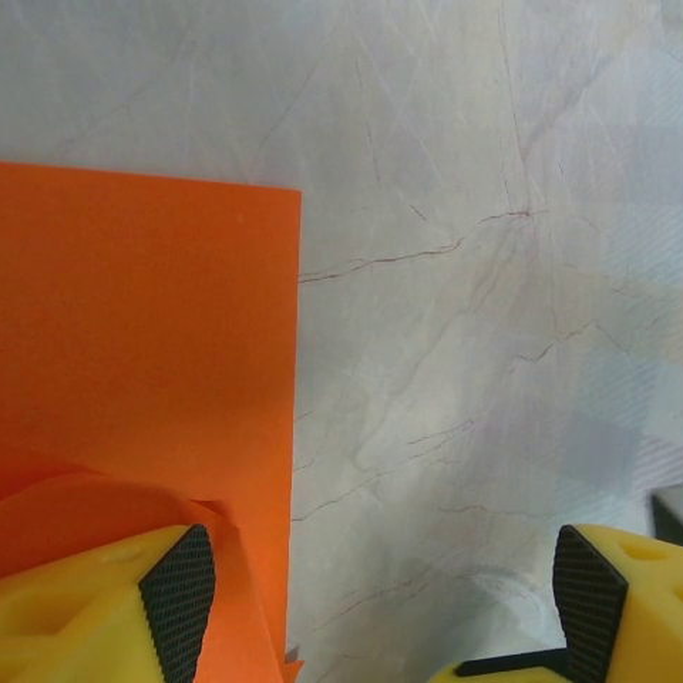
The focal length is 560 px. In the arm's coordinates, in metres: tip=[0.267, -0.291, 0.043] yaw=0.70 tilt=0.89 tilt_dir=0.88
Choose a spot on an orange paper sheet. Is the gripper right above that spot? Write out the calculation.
Orange paper sheet: at (114, 309)
Going straight down, the gripper lands at: (277, 499)
Gap right in the picture ≈ -0.026 m
Gap up in the picture ≈ 0.044 m
Picture right, in the arm's axes = (cos(yaw), sin(yaw)) = (cos(0.70), sin(0.70)) = (0.765, 0.644)
Picture up, in the arm's axes = (-sin(yaw), cos(yaw)) = (-0.644, 0.765)
Move = gap right * picture right + gap up * picture up = -0.026 * (0.765, 0.644) + 0.044 * (-0.644, 0.765) = (-0.048, 0.017) m
Goal = tip + move = (0.267, -0.291) + (-0.048, 0.017) = (0.219, -0.274) m
Length of the move = sqrt((-0.048)^2 + 0.017^2) = 0.051 m
Lined up (within 0.02 m)? 0.051 >= 0.02, so no
